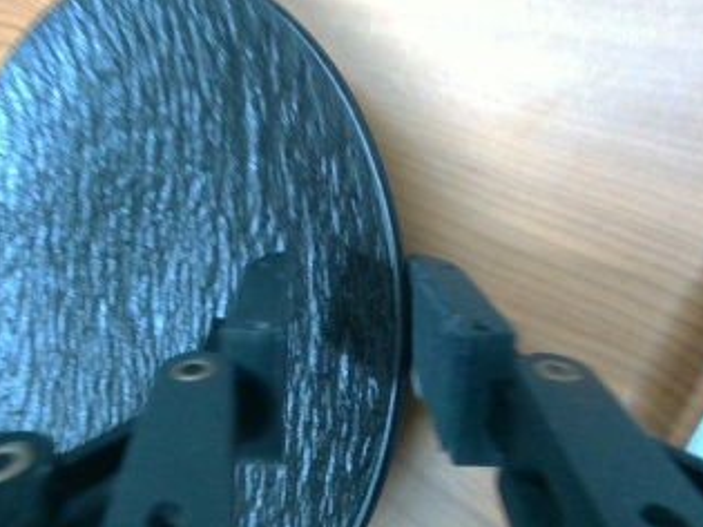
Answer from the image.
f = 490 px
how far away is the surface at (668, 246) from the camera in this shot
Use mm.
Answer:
101 mm.
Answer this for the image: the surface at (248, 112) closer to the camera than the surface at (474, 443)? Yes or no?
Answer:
No.
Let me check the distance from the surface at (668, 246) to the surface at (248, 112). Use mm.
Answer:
96 mm.
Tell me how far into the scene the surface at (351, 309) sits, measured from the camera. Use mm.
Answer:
100 mm.
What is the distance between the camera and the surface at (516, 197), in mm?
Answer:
113 mm.
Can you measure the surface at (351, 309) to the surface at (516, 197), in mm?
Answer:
46 mm.
